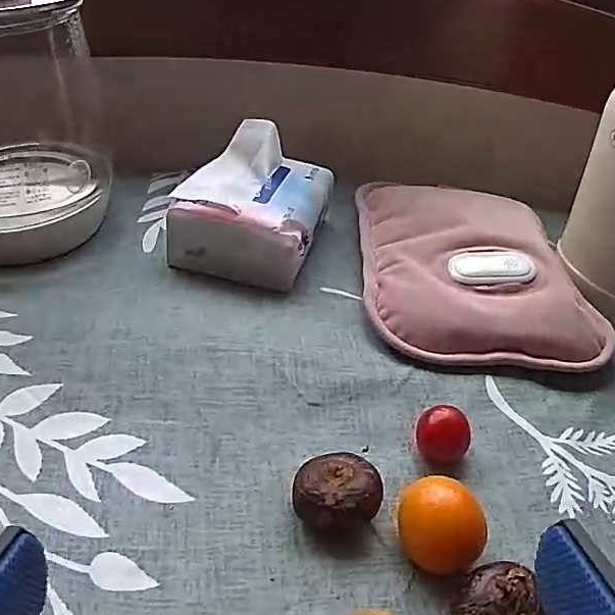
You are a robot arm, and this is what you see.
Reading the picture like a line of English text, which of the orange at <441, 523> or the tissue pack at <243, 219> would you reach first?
the tissue pack
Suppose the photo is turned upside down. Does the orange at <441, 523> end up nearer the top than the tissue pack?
yes
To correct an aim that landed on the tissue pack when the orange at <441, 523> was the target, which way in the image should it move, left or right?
right
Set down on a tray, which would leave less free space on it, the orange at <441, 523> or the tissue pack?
the tissue pack
